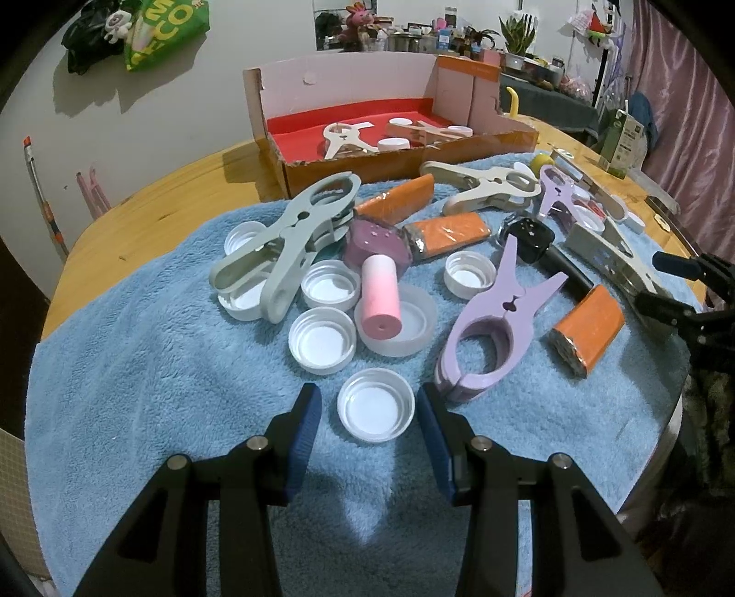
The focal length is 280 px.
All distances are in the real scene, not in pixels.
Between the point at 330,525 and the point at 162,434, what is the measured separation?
91mm

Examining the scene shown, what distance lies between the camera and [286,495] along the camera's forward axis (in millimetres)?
65

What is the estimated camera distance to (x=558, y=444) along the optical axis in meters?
0.10

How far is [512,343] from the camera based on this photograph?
0.381ft

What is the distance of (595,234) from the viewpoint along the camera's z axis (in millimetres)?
158

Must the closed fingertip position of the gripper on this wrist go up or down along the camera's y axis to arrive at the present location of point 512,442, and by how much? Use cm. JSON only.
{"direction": "down", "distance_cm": 2.2}

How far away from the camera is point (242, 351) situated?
133 millimetres

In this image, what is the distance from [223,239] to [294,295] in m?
0.08

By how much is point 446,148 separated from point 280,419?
218mm

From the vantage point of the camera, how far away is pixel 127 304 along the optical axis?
0.15 metres

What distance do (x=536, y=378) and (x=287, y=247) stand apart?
146 millimetres

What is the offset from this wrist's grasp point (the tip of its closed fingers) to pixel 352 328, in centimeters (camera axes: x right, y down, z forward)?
(-0.7, -3.0, 0.1)

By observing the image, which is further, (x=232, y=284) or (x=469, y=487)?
(x=232, y=284)

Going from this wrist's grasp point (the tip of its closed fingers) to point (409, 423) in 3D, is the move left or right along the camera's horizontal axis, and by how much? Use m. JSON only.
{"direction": "right", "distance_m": 0.018}

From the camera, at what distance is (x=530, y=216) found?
17.1 cm

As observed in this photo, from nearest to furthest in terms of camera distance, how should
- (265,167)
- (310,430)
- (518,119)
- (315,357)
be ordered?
1. (310,430)
2. (315,357)
3. (265,167)
4. (518,119)

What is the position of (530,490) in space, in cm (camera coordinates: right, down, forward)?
(4.9, 5.2, 6.3)

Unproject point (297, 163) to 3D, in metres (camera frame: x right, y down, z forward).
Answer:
(-0.047, -0.103, 0.163)

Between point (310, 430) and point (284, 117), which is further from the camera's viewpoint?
point (284, 117)

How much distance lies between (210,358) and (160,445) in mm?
54

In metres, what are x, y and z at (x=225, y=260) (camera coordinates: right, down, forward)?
(-0.078, -0.032, 0.138)

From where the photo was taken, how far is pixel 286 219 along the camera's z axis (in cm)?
15.1

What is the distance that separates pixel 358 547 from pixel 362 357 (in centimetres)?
8.8

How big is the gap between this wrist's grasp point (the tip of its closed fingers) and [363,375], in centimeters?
1.4

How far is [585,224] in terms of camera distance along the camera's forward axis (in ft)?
0.61

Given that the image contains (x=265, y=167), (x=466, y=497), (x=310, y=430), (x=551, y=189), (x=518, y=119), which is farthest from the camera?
(x=518, y=119)
